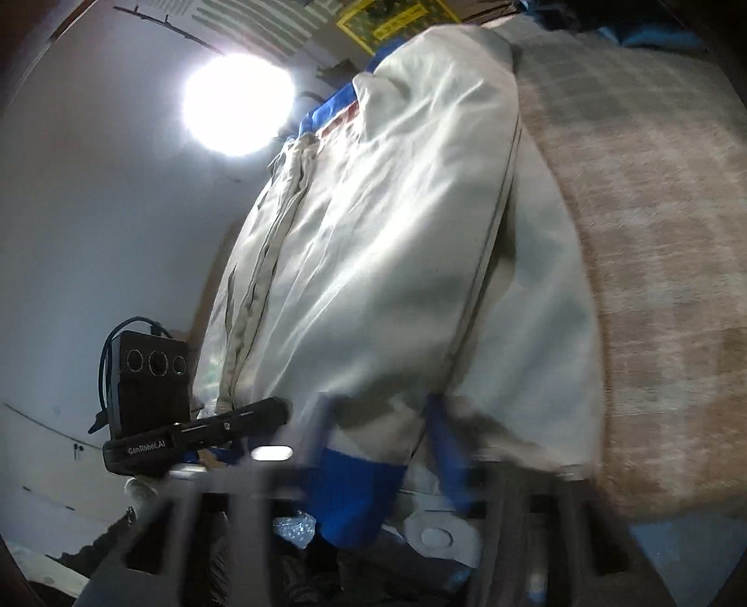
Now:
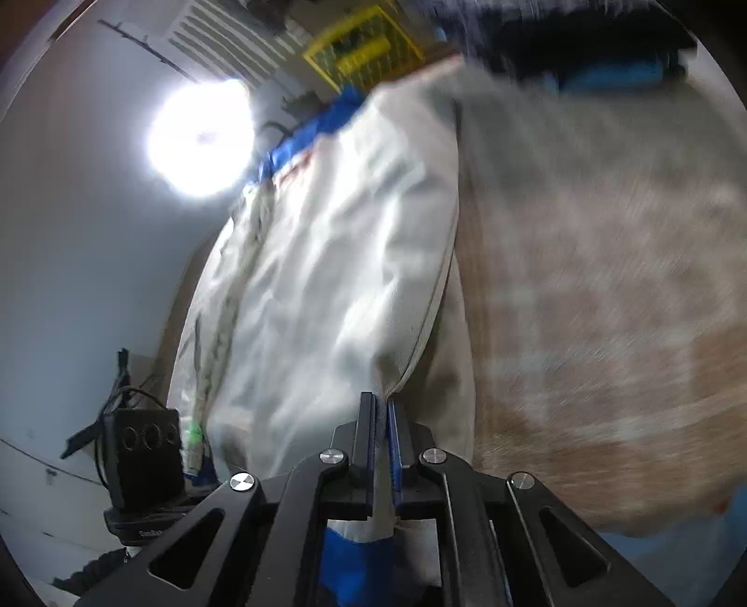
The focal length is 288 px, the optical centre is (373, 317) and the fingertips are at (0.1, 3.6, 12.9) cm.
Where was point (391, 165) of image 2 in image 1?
[447, 79]
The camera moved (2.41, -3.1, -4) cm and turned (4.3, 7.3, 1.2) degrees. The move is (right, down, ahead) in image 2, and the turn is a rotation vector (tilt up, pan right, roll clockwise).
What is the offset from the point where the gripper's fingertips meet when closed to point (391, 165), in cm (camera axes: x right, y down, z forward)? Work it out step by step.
Match in image 1: (447, 79)
Lens distortion: too large to triangulate
Estimated depth ≈ 20.2 cm
Right of the camera ≈ 1.4 cm
Down from the camera ≈ -11.9 cm
From the fingertips = (right, down, depth) - fingertips = (1.4, -11.9, 20.2) - (0.1, 3.6, 12.9) = (1.3, -15.5, 7.3) cm
Between the fingers? no
